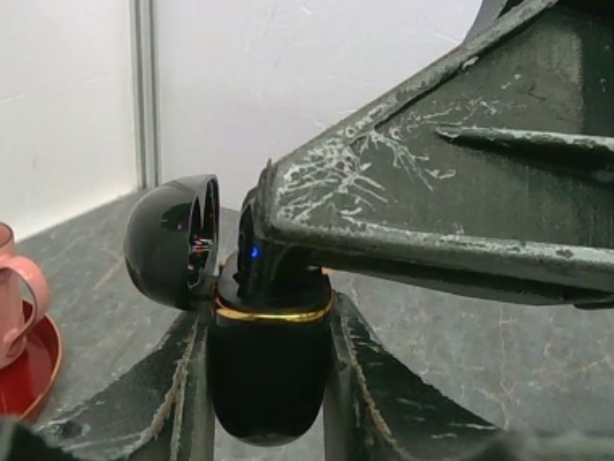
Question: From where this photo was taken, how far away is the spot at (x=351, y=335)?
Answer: 11.7 cm

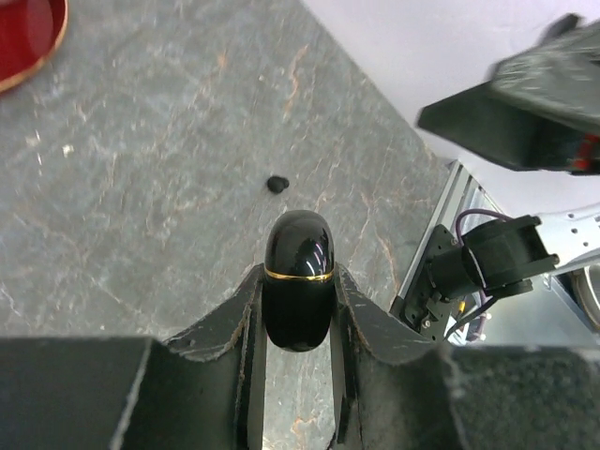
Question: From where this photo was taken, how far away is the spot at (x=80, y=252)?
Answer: 28.6 cm

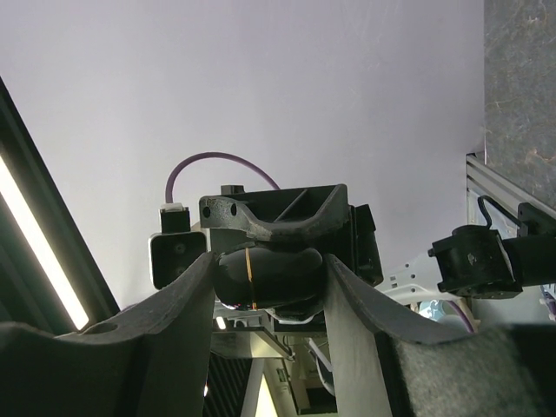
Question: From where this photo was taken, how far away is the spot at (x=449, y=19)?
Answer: 59.3 cm

